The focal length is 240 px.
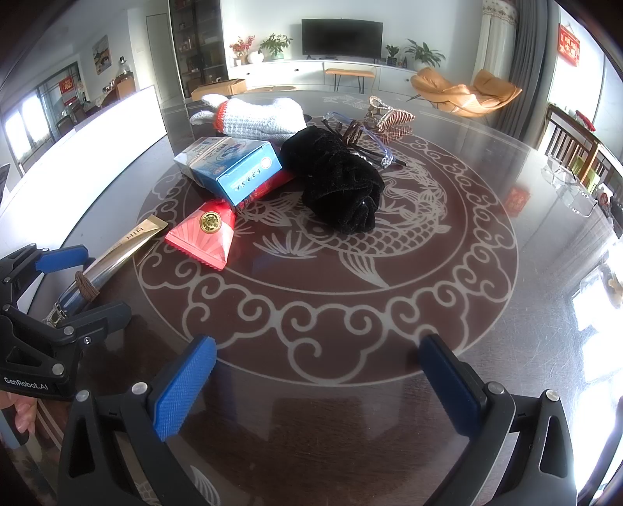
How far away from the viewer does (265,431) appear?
0.088 m

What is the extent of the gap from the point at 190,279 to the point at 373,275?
0.366 ft

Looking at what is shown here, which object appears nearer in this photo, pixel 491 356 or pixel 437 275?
pixel 491 356

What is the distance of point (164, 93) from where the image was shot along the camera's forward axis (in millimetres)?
2416

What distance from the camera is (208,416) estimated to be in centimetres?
9.0

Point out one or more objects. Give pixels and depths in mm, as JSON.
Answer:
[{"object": "black plush cloth", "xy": [338, 183], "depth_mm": 135}]

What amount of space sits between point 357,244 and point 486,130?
464mm

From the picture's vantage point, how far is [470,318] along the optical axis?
0.117m

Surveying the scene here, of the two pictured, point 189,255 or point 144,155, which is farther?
point 144,155

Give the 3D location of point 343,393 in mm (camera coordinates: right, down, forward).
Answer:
(13, 58, 99)

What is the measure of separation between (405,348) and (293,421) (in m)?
0.065

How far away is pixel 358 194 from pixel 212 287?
4.04 inches

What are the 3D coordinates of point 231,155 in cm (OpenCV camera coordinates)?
(-5.2, -6.8, 13.0)

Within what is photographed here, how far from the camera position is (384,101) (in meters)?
0.370

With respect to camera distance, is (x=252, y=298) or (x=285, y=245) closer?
(x=252, y=298)

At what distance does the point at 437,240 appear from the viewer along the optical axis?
0.153 m

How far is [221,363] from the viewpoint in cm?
10.6

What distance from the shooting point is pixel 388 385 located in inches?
3.92
